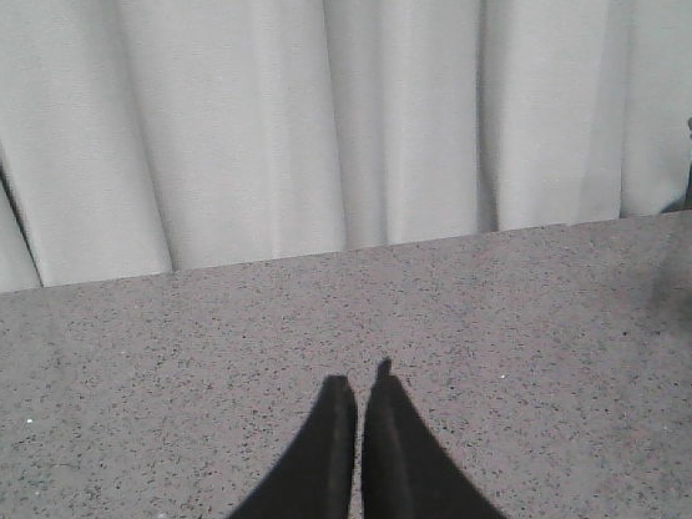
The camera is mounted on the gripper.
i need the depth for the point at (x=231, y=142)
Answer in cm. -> 52.1 centimeters
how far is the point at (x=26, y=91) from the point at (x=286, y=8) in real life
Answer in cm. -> 19.6 centimeters
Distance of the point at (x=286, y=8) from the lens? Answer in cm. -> 45.1 centimeters
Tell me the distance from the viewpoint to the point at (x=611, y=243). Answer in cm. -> 56.7 centimeters
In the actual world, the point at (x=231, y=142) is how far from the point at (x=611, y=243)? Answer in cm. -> 35.9 centimeters
